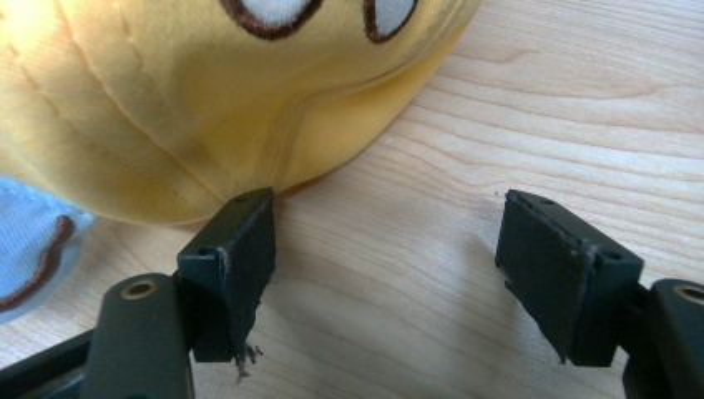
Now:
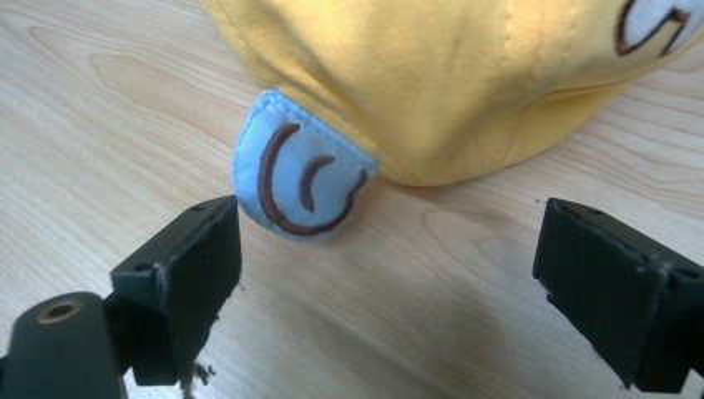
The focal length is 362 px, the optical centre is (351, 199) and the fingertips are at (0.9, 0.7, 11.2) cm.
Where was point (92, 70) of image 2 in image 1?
out of view
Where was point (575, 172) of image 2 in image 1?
[383, 183]
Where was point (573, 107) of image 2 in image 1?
[365, 107]
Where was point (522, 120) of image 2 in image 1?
[289, 130]
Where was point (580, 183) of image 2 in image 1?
[388, 196]
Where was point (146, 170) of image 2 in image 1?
out of view
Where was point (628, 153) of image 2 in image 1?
[442, 155]
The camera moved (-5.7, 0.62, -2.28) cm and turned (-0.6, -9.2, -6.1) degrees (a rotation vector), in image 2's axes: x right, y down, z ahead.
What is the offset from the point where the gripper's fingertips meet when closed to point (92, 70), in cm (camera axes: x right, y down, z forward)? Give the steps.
In image 1: out of view, so can't triangulate
Depth ≈ 19.6 cm
Right of the camera ≈ -14.2 cm
Down from the camera ≈ -7.0 cm
Offset = (right, down, depth) - fingertips = (-14.2, -7.0, 19.6) - (0.9, 0.7, 11.2) = (-15.1, -7.7, 8.4) cm
Between the fingers? no
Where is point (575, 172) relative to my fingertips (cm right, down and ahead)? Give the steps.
In image 1: (383, 183)
Lens distortion: small
Without the rotation = (383, 183) rotated by (0.6, 9.2, 6.1) degrees = (445, 185)
Disparity in x = 445 - 575 = -130 px
Pixels from centre = 445 - 351 = 94 px
Depth = (focal length × move right - pixels from centre × move ahead) / disparity = (362 × (-5.7) - 94 × (-2.28)) / (-130) = (-2063.4 - (-214.32)) / (-130) = -1849.08 / (-130) = 14.2 cm
Right of the camera = (x - centre x) × depth / focal length = (575 - 351) × 14.2 / 362 = 8.8 cm
Down from the camera = (y - centre y) × depth / focal length = (172 - 199) × 14.2 / 362 = -1.1 cm
Offset = (right, down, depth) - fingertips = (8.8, -1.1, 14.2) - (0.9, 0.7, 11.2) = (7.9, -1.8, 3.0) cm
Between the fingers? no
